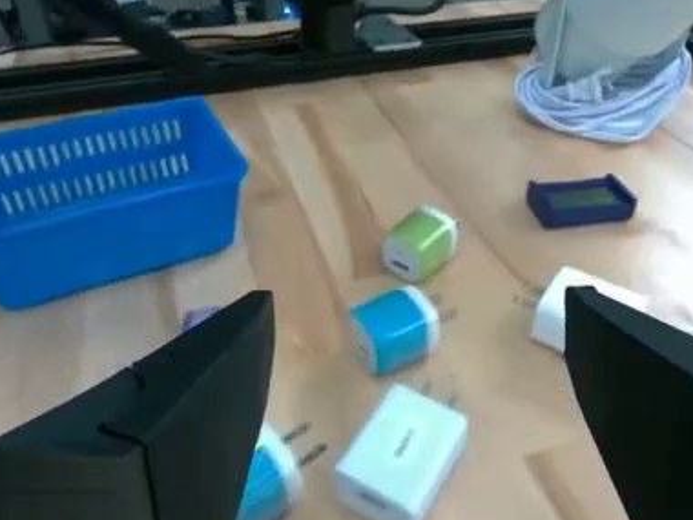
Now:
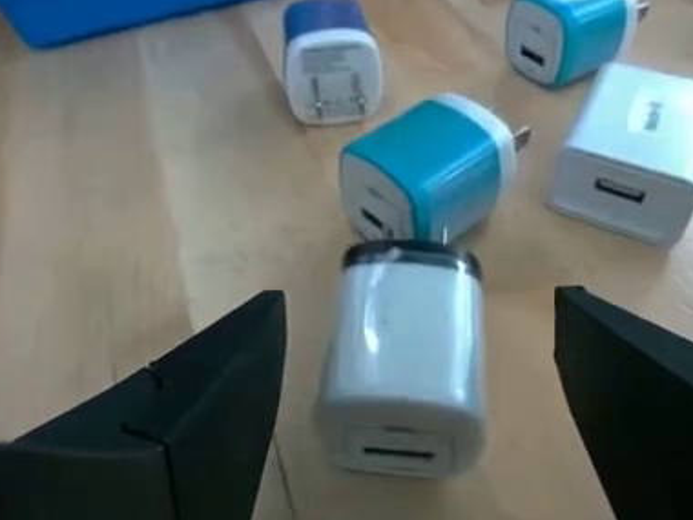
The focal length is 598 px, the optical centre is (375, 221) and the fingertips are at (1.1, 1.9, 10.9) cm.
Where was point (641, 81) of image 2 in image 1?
[409, 407]
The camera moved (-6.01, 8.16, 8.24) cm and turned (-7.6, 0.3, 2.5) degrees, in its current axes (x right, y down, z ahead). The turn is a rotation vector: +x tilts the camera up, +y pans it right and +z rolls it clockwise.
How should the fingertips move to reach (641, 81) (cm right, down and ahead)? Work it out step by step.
Match in image 1: (409, 407)
Lens distortion: small
Corrected for the turn = (409, 407) rotated by (7.6, -0.3, -2.5) degrees = (411, 321)
Shift in y = 321 − 81 = 240 px
Pixels from centre = 321 − 221 = 100 px
Depth = (focal length × move down − pixels from centre × move ahead) / shift = (598 × 8.16 − 100 × 8.24) / 240 = (4879.68 − 824) / 240 = 4055.68 / 240 = 16.9 cm
Right of the camera = (x − centre x) × depth / focal length = (641 − 375) × 16.9 / 598 = 7.5 cm
Down from the camera = (y − centre y) × depth / focal length = (81 − 221) × 16.9 / 598 = -4.0 cm
Offset = (right, down, depth) − fingertips = (7.5, -4.0, 16.9) − (1.1, 1.9, 10.9) = (6.4, -5.9, 6.0) cm
If I closed now, would that point be between the fingertips? no
